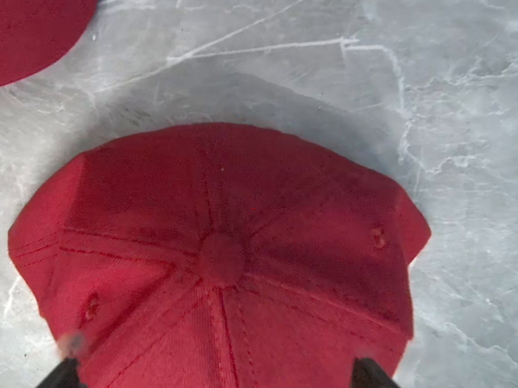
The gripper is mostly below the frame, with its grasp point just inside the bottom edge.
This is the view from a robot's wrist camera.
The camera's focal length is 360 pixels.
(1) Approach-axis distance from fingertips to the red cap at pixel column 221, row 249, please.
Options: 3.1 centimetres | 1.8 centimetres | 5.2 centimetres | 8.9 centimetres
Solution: 3.1 centimetres
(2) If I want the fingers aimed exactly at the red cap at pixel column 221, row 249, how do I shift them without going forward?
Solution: 0.1 centimetres right / 1.7 centimetres up
